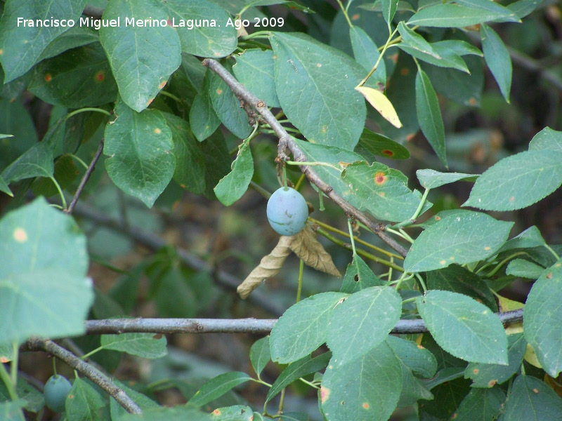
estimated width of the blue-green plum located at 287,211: 1.9 centimeters.
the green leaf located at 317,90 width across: 4.0 centimeters.
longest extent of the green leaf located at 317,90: 6.8 centimeters.
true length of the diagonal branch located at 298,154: 13.1 centimeters.
